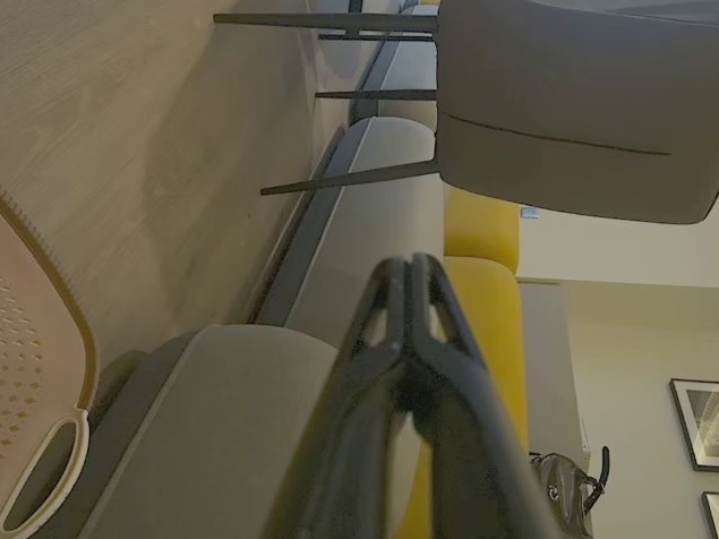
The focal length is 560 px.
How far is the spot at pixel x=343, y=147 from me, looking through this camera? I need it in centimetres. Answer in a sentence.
The spot at pixel x=343, y=147 lies at roughly 168.7 cm from the camera.
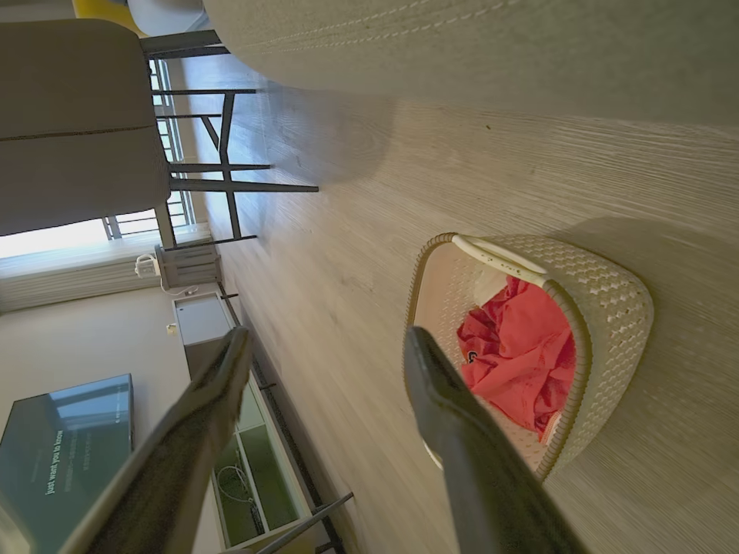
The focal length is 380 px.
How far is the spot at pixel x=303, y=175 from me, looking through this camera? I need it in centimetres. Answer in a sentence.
The spot at pixel x=303, y=175 lies at roughly 121.7 cm from the camera.
